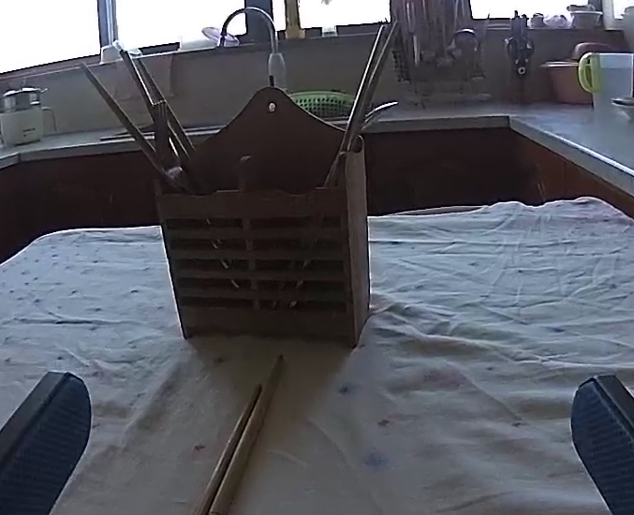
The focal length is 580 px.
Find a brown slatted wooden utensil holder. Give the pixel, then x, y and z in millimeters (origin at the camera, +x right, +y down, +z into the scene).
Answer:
(267,256), at (-34, -1, 397)

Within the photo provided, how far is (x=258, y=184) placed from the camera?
40.2 cm

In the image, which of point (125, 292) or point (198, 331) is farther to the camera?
point (125, 292)

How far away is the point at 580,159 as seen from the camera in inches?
31.39

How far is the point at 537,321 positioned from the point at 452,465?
0.174 meters

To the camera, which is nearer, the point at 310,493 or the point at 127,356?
the point at 310,493

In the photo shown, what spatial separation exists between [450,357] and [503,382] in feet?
0.152

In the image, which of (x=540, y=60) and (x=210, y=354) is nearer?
(x=210, y=354)

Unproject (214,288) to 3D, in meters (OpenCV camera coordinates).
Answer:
(-0.075, 0.023, 0.418)

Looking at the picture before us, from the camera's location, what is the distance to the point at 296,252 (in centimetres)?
39.1

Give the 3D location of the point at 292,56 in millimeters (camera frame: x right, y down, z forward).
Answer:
(-84, -675, 1861)

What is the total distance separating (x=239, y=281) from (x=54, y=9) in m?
2.205

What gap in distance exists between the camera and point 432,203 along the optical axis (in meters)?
1.423

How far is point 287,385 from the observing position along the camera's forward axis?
1.168ft

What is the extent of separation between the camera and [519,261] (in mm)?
517

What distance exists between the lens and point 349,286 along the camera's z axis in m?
0.391

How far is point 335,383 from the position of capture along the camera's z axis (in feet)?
1.161

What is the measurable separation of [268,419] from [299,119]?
0.224 meters
